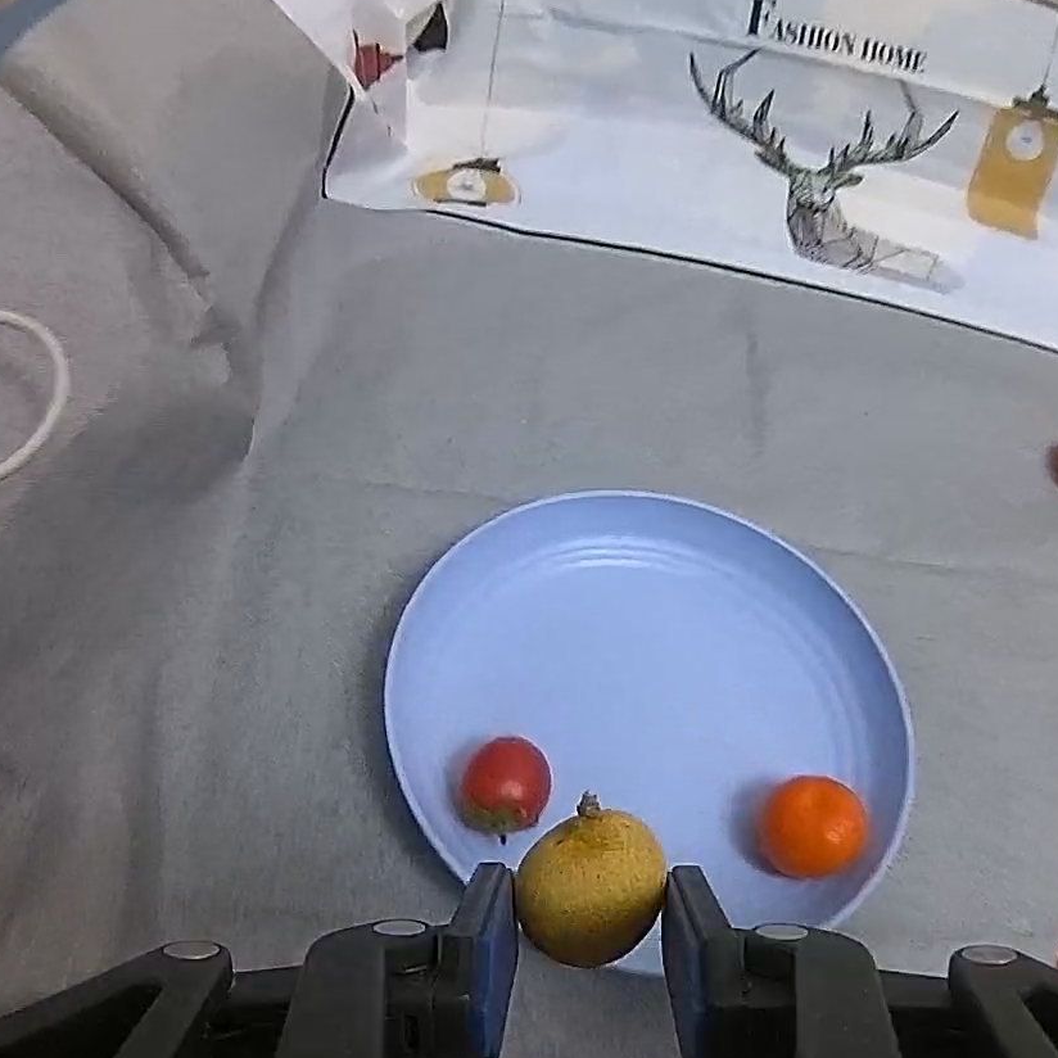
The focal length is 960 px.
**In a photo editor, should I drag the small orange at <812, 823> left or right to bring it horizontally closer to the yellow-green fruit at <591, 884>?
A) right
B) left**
B) left

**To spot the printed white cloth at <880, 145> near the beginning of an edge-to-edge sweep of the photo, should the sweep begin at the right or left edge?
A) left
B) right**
B) right

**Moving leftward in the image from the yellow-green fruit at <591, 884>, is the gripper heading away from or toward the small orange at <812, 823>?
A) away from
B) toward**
A) away from

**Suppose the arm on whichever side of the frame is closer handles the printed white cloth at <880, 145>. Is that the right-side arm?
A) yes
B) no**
A) yes

